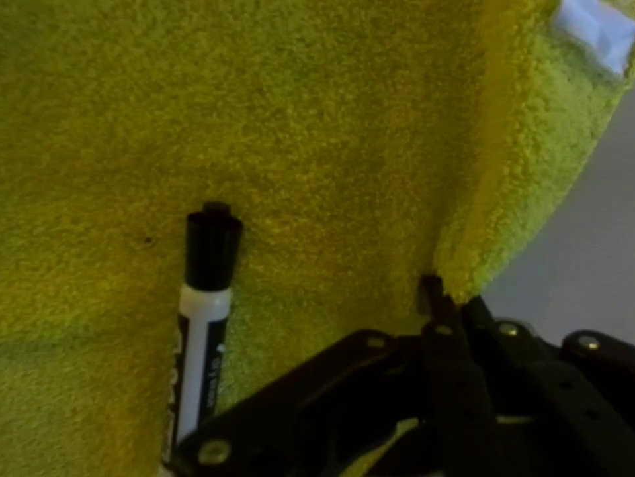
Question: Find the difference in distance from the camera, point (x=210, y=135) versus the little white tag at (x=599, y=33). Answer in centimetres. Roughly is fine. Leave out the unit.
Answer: 4

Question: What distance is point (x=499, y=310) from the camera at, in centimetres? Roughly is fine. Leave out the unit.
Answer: 18

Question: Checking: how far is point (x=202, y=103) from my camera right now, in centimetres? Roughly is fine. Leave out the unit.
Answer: 16

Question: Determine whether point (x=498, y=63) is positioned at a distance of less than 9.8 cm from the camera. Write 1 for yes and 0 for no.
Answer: 0

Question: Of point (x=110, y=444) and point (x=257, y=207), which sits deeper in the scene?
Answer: point (x=110, y=444)

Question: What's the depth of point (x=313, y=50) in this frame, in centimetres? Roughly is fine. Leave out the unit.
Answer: 15

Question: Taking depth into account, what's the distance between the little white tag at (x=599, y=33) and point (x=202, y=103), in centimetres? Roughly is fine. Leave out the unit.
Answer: 12

